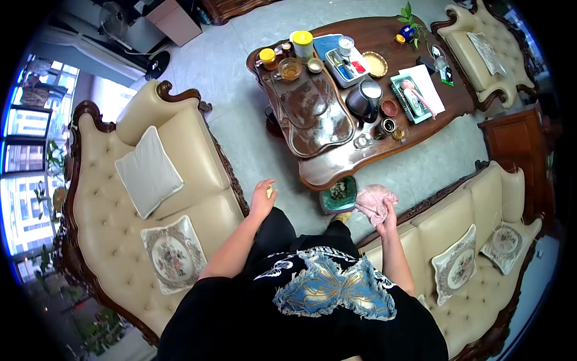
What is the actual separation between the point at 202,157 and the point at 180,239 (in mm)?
474

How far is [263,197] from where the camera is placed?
1.828ft

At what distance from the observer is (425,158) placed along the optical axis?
1211 millimetres

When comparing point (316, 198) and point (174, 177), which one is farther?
point (316, 198)

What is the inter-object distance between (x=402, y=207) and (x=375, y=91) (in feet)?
3.570

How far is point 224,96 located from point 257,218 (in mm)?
1281

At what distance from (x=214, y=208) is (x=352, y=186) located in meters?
0.824

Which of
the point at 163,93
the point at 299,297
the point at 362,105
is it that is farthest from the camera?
the point at 163,93

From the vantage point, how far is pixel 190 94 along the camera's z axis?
1011 mm

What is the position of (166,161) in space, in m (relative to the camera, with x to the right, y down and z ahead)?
(-0.684, -0.099, 0.898)

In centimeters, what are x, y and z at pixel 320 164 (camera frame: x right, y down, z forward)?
(16.6, -6.8, 86.3)

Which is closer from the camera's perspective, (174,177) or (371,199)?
(371,199)

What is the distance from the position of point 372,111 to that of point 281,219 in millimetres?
659

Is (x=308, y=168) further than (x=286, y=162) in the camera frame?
No

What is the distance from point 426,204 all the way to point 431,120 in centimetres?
63.6

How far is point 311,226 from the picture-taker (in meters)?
1.351

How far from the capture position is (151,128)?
2.862 feet

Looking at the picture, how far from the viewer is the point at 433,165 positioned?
120.2 cm

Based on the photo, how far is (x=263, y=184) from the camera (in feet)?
1.933

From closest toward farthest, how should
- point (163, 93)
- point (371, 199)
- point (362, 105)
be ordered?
point (371, 199) → point (362, 105) → point (163, 93)

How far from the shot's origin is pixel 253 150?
1.403m

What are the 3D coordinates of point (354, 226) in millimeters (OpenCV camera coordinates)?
(552, 378, 1362)

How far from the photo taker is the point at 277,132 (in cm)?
118.4
